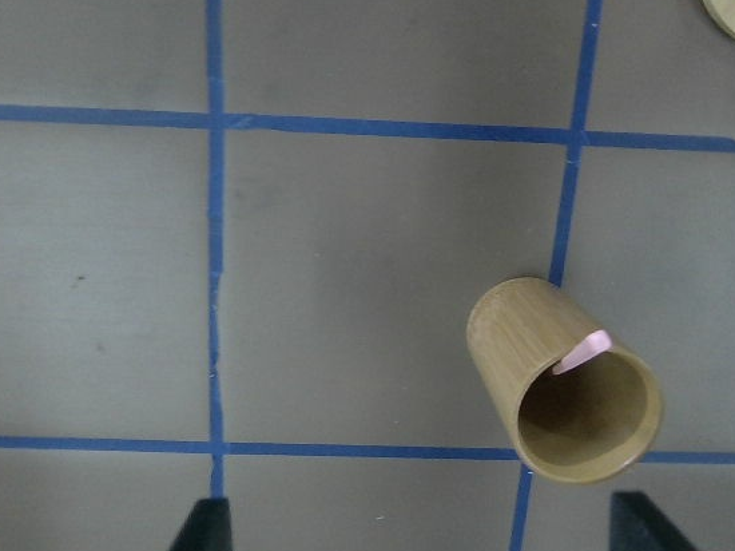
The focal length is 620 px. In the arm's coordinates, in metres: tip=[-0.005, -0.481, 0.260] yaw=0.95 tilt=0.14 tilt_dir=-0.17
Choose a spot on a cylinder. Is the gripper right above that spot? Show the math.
Cylinder: at (529, 318)
Spot straight below the gripper: (364, 278)
Error right in the picture ≈ 0.091 m
Error up in the picture ≈ -0.012 m
Picture right, in the arm's axes = (cos(yaw), sin(yaw)) = (cos(0.95), sin(0.95)) = (0.582, 0.813)
Picture up, in the arm's axes = (-sin(yaw), cos(yaw)) = (-0.813, 0.582)
Move = error right * picture right + error up * picture up = 0.091 * (0.582, 0.813) + (-0.012) * (-0.813, 0.582) = (0.063, 0.067) m
Goal = tip + move = (-0.005, -0.481) + (0.063, 0.067) = (0.058, -0.414) m
Distance to move = sqrt(0.063^2 + 0.067^2) = 0.092 m
Lined up (within 0.02 m)? 0.092 >= 0.02, so no
